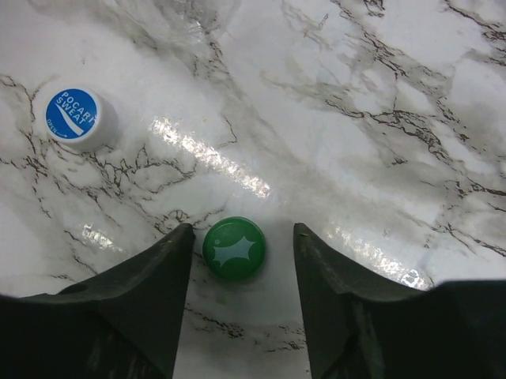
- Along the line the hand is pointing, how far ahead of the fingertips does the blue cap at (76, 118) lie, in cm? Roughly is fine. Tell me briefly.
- The approach-axis offset between the TCP and the blue cap at (76, 118) is 4cm.
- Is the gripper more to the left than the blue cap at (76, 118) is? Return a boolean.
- false
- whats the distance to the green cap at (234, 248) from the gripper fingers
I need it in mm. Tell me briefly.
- The green cap at (234, 248) lies roughly 12mm from the fingertips.
